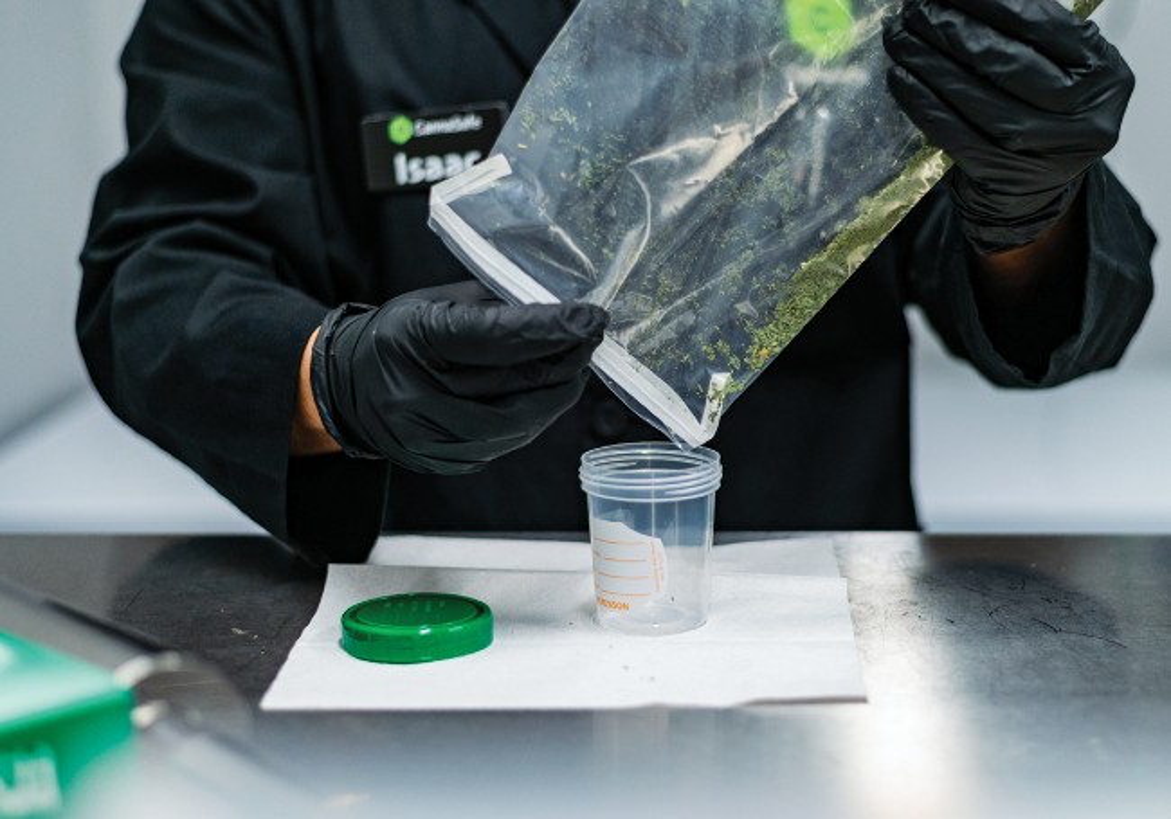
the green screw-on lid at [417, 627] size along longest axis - 6.6 centimeters
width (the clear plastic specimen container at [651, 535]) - 5.5 centimeters
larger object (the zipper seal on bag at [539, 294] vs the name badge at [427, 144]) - the zipper seal on bag
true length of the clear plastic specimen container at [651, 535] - 8.6 centimeters
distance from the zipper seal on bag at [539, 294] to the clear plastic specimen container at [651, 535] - 11.9 centimeters
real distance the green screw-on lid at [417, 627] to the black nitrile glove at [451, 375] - 11.3 centimeters
